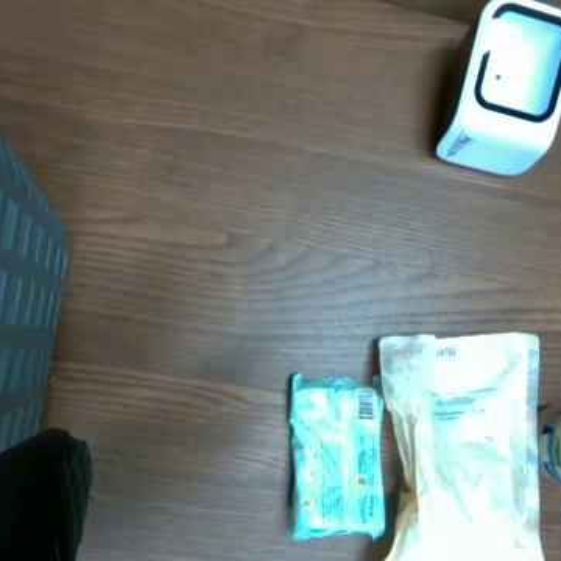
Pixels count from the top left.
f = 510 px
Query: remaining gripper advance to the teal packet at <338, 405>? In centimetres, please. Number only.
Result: 24.8
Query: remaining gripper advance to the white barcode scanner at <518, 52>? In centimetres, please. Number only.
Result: 38.5
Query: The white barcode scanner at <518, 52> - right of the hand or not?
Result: yes
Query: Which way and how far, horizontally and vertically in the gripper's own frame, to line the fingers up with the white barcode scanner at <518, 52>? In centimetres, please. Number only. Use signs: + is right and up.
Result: [15.9, 6.0]
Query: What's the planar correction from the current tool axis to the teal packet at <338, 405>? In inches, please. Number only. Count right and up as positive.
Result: [0.4, -7.6]
